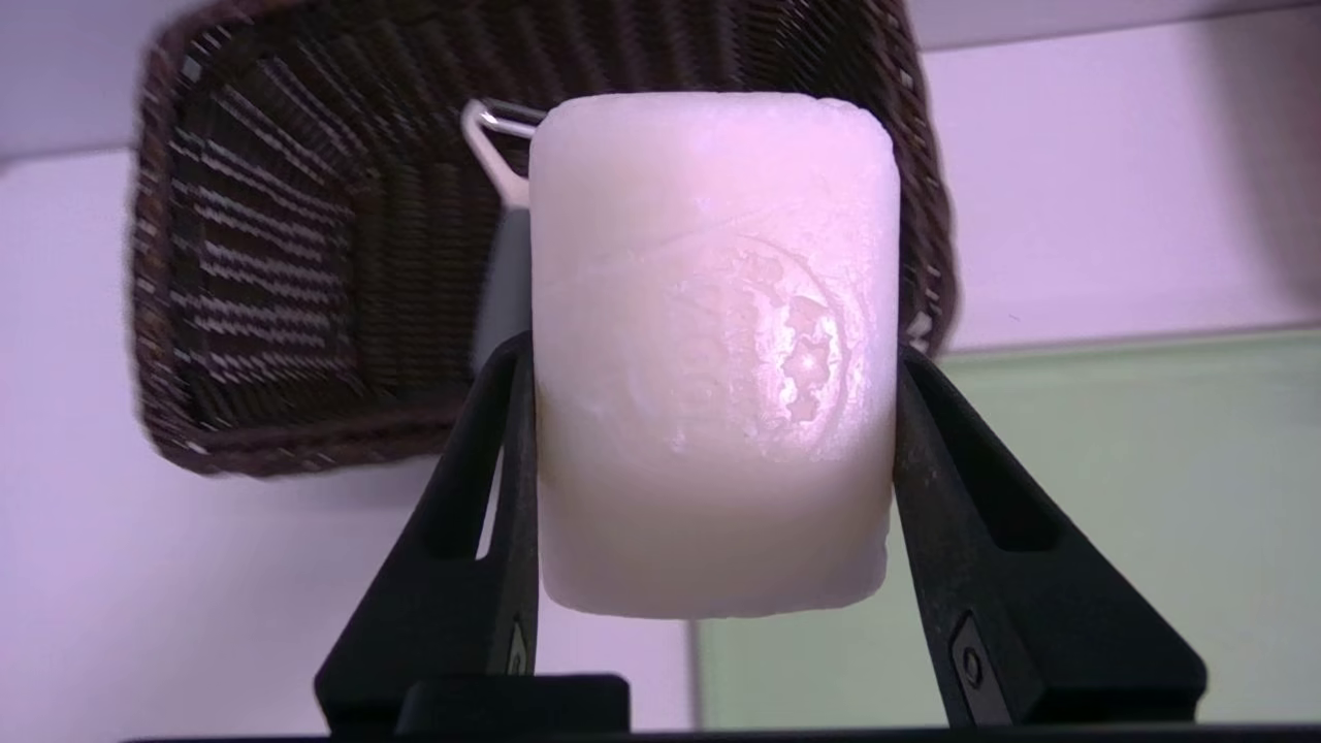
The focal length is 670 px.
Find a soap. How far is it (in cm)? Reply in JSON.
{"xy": [713, 197], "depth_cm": 10.8}
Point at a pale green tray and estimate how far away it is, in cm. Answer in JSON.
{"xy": [1162, 434], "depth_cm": 28.9}
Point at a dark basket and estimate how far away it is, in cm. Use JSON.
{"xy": [318, 207], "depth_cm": 33.1}
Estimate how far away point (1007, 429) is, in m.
0.298
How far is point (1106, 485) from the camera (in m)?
0.287
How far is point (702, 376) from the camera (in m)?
0.110
